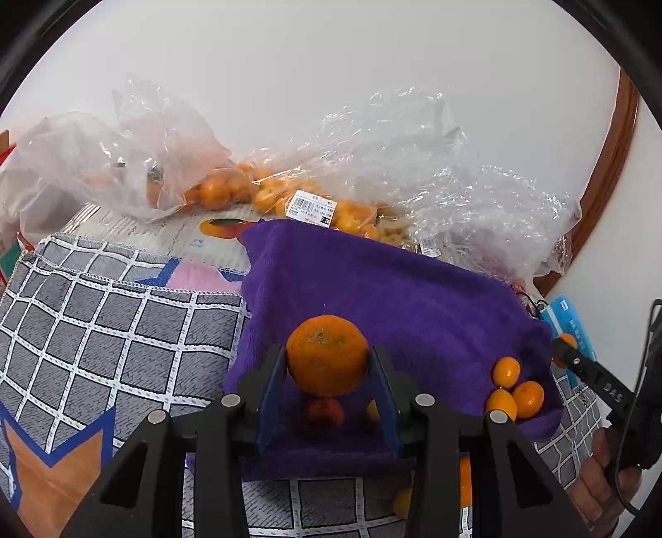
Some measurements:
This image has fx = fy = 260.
### depth of the point at (498,173)
approx. 23.6 cm

### Length of the straight line joining the point at (308,416) and the point at (205,273)?
approx. 14.7 cm

### Work out whether the point at (121,185) or the point at (441,186) is the more distant one.
the point at (441,186)

